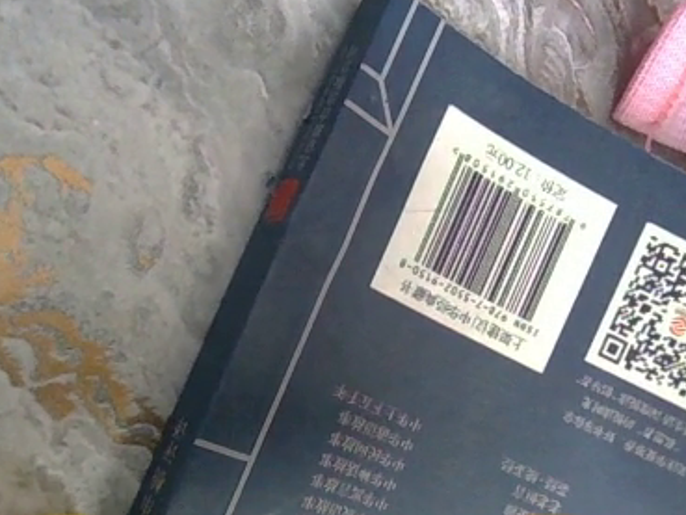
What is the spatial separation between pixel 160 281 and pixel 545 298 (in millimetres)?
60

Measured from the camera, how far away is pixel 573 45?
147mm

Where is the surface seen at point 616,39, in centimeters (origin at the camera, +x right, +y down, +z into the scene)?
(5.6, -4.5, 15.6)

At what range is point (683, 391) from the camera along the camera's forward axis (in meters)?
0.128

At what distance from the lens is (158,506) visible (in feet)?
0.299

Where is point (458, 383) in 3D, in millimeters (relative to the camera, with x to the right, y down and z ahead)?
(17, 19, 110)

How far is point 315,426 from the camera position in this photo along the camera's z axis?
99 millimetres

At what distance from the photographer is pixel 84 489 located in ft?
0.296

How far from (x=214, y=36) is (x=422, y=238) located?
40mm

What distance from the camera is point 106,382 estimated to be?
3.56 inches

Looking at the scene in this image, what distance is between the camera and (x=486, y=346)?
0.112 meters

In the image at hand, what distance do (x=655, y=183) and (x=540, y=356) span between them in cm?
3.5

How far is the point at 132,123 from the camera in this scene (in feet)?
0.291

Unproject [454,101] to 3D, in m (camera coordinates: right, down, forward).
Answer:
(0.016, -0.023, 0.109)

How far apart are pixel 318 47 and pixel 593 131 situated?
0.046 meters

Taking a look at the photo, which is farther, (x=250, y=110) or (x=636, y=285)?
(x=636, y=285)

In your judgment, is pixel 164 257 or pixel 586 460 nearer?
pixel 164 257

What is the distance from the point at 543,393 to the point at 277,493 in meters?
0.046

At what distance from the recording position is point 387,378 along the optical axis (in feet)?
0.343

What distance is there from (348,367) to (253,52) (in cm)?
4.5

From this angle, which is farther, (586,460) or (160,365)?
(586,460)
